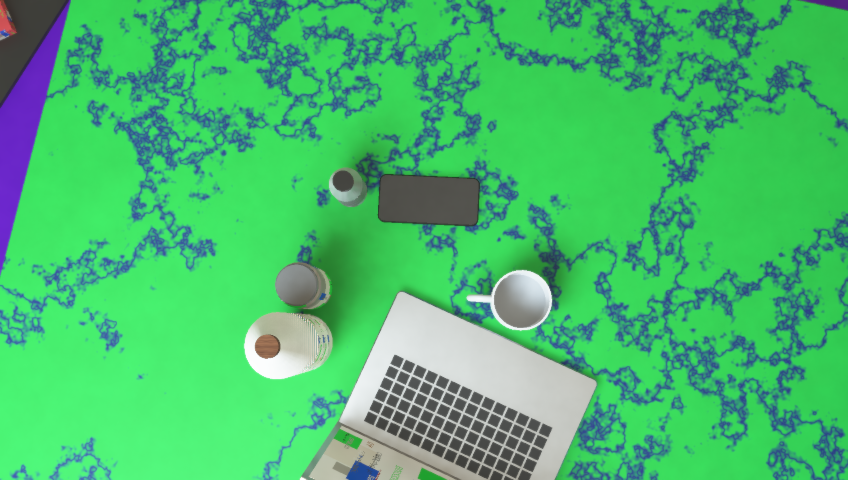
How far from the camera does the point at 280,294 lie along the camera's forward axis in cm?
144.8

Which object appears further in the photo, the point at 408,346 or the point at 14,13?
the point at 14,13

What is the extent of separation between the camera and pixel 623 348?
5.171 feet

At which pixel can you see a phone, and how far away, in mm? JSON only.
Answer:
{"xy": [428, 200], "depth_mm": 1597}

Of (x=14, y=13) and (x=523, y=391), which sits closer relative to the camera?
(x=523, y=391)

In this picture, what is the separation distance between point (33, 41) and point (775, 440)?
1764 mm

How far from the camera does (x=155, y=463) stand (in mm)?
1587

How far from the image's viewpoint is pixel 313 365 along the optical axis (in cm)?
147.1

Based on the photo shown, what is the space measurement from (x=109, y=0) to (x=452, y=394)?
0.828 meters

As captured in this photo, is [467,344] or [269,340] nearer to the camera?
[269,340]

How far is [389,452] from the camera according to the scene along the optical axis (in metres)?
1.542

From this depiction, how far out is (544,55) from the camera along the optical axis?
1.618 metres

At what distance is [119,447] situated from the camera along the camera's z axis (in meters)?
1.591

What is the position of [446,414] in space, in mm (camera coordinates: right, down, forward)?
(34, 264, 1565)

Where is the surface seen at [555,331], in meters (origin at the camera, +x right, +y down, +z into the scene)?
(0.201, 0.140, 1.582)

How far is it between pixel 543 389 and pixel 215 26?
767 millimetres

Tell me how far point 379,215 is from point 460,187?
13.3 cm

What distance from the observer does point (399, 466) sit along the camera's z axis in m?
1.513

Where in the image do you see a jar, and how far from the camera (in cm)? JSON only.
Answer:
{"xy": [303, 286], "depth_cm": 144.8}
